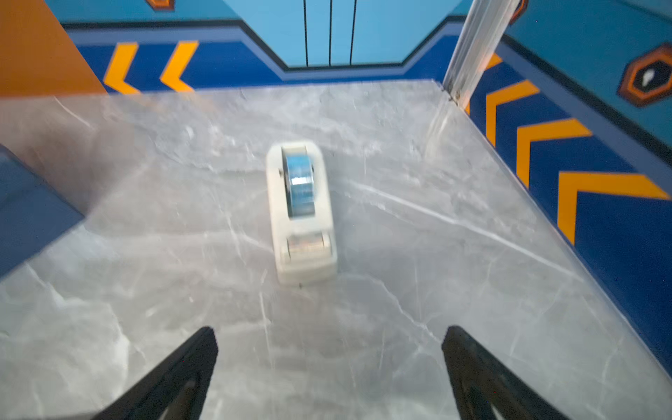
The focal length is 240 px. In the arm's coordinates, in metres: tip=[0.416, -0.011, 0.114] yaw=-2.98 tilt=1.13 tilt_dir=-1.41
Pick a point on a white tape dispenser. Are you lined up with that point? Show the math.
White tape dispenser: at (300, 214)
Where the gripper would land, going straight down: (328, 367)
Offset right in the picture: about -0.026 m
Offset up in the picture: about 0.098 m
Picture right, in the arm's axes = (cos(yaw), sin(yaw)) = (cos(-2.98), sin(-2.98)) = (-0.987, -0.161)
Picture up, in the arm's axes = (-sin(yaw), cos(yaw)) = (0.161, -0.987)
Move = offset right * picture right + offset up * picture up = -0.026 * (-0.987, -0.161) + 0.098 * (0.161, -0.987) = (0.041, -0.093) m
New position = tip + move = (0.416, -0.011) + (0.041, -0.093) = (0.457, -0.104) m
Distance to move = sqrt(0.041^2 + (-0.093)^2) = 0.102 m
Lined up (within 0.02 m)? 0.102 >= 0.02, so no
